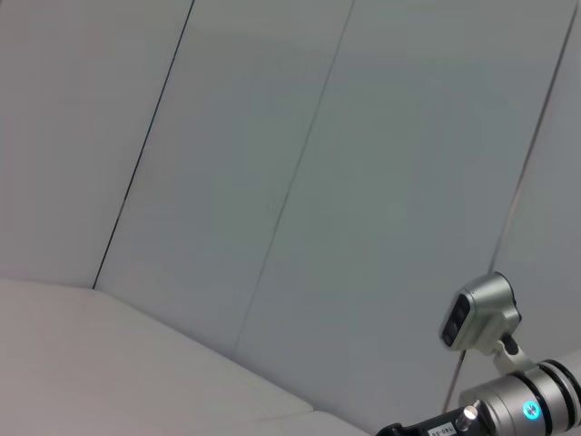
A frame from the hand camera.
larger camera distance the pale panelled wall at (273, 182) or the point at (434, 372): The pale panelled wall at (273, 182).
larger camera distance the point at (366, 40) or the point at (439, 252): The point at (366, 40).
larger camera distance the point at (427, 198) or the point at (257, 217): The point at (257, 217).
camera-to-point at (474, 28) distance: 91.1 cm.
